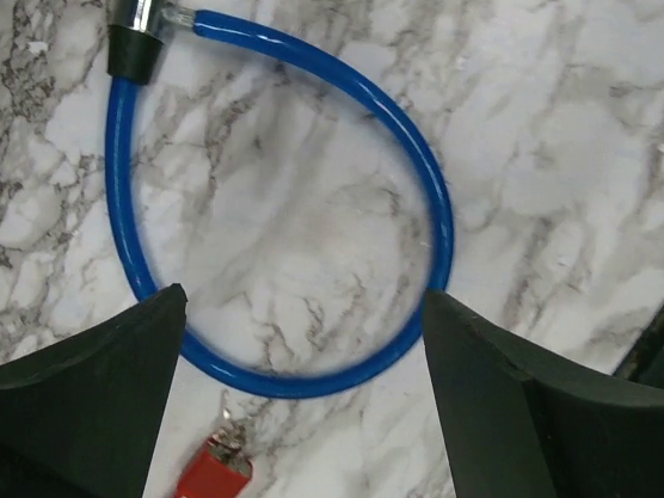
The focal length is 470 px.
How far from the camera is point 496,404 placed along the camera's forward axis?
0.255ft

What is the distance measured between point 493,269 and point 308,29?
0.177 metres

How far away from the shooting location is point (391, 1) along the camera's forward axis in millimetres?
242

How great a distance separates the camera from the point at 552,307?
30.7 centimetres

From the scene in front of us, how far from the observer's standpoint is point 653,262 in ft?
1.029

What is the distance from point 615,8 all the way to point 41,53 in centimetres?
30.9

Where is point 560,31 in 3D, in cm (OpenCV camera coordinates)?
(13.0, -12.3, 26.3)

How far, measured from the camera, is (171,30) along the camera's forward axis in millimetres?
226

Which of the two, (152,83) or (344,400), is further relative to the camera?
(344,400)

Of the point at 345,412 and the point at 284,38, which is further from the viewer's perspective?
the point at 345,412

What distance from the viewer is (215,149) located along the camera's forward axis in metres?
0.244

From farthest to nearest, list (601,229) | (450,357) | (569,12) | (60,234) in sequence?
(601,229) > (569,12) > (60,234) > (450,357)

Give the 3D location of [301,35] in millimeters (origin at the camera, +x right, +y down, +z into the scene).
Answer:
(-16, -110, 238)

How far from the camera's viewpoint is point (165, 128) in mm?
237

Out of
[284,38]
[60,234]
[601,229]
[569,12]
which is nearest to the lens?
[284,38]

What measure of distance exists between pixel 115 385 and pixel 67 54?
0.195 m

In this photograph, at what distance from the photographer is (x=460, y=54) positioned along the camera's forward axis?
0.256 metres

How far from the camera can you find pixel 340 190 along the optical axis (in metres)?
0.262

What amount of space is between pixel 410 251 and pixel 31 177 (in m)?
0.207

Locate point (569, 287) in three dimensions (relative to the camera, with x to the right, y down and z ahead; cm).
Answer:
(15.4, 2.5, 30.6)

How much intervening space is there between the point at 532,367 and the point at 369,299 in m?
0.196

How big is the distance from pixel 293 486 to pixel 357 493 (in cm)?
4.5

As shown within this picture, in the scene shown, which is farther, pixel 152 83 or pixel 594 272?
pixel 594 272
